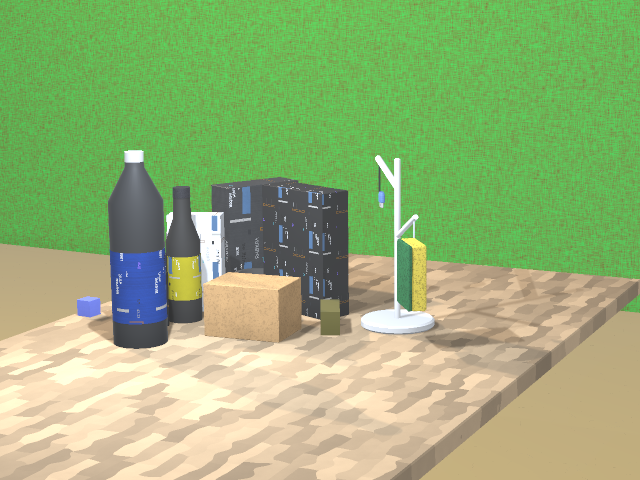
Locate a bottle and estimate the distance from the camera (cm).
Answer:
(183,262), 231.3 cm

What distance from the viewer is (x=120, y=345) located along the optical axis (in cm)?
218.6

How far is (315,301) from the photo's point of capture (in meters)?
2.349

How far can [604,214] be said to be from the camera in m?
5.240

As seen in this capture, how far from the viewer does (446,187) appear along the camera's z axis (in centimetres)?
554.3

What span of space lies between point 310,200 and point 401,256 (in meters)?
0.239

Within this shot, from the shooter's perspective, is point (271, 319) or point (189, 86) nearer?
point (271, 319)

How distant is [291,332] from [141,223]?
0.313 metres

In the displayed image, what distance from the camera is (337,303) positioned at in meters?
2.295

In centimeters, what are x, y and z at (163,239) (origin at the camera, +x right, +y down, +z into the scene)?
(-25.0, -0.1, 218.0)

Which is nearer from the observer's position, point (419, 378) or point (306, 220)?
point (419, 378)

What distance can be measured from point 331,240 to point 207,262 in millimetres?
231

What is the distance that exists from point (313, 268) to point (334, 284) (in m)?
0.046

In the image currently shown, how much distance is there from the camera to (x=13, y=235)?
6723 millimetres

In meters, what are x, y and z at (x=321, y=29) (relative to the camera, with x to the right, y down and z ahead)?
(0.006, -0.879, 5.697)

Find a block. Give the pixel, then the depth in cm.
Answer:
(88, 306), 238.0 cm

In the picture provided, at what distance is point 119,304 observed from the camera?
2172 mm

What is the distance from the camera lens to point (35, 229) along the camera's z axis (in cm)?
664.7

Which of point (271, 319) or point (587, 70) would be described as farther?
point (587, 70)
